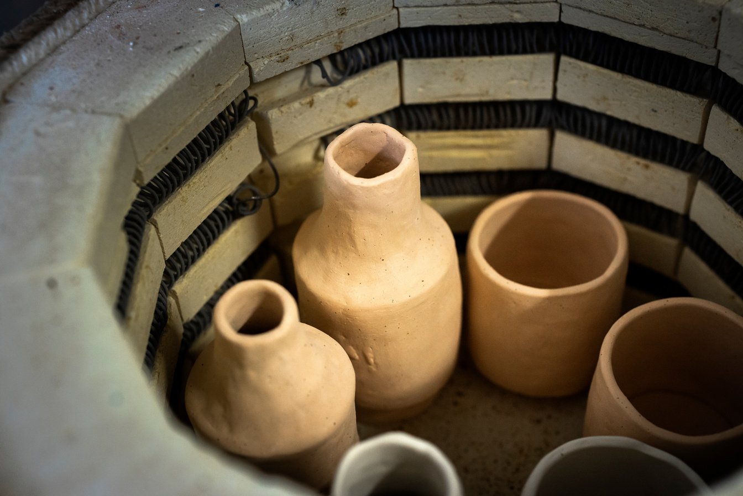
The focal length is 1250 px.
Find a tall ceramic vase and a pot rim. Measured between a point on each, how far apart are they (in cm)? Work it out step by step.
Tall ceramic vase: at (381, 273), depth ~ 80.7 cm
Pot rim: at (548, 292), depth ~ 84.1 cm
Gap across the image ~ 11.4 cm
Depth gap = 84.1 - 80.7 = 3.4 cm
Total distance = sqrt(gap across the image**2 + depth gap**2) = sqrt(11.4**2 + 3.4**2) = 11.9 cm
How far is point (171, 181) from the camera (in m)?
0.785
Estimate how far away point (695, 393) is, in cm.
87.8
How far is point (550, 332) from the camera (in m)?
0.860
